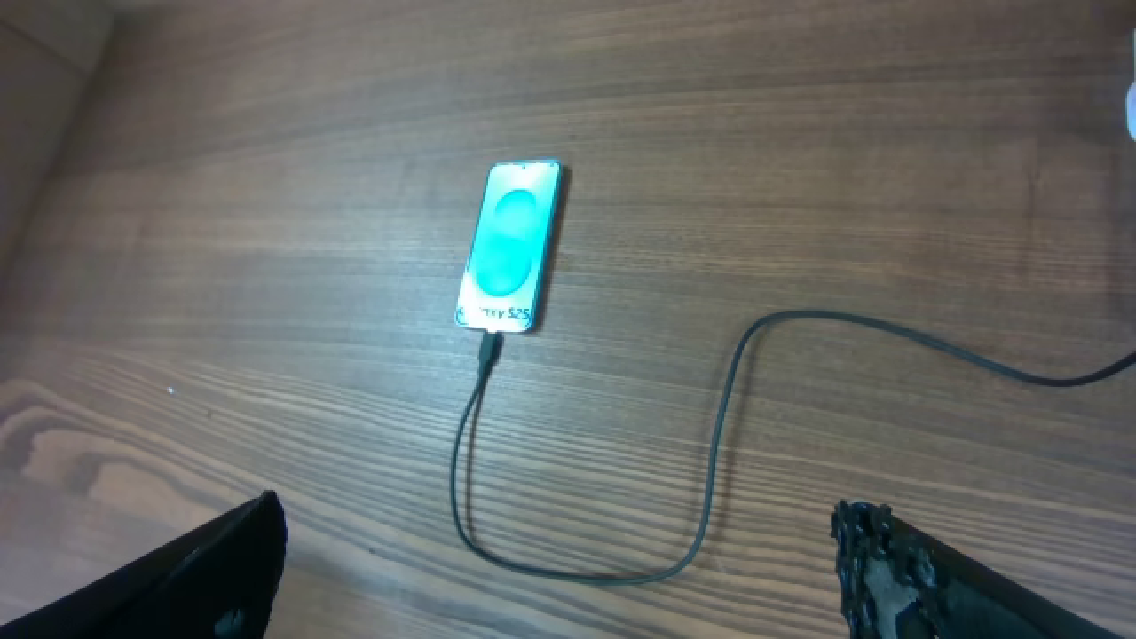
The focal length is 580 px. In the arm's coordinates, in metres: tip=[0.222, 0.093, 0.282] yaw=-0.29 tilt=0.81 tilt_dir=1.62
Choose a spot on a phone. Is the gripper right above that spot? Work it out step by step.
Phone: pixel (503, 281)
Spot straight below the gripper: (720, 516)
Gap right in the image ≈ -0.154 m
Gap up in the image ≈ 0.175 m
Image right, in the arm's axes = (cos(yaw), sin(yaw)) = (cos(-0.29), sin(-0.29)) = (0.958, -0.286)
Image up, in the arm's axes = (-sin(yaw), cos(yaw)) = (0.286, 0.958)
Move = gap right × image right + gap up × image up = -0.154 × (0.958, -0.286) + 0.175 × (0.286, 0.958) = (-0.097, 0.212) m
Target = tip + move = (0.222, 0.093) + (-0.097, 0.212) = (0.125, 0.305) m
Distance to move = √((-0.097)² + 0.212²) = 0.233 m
Lined up (within 0.02 m)? 0.233 ≥ 0.02, so no
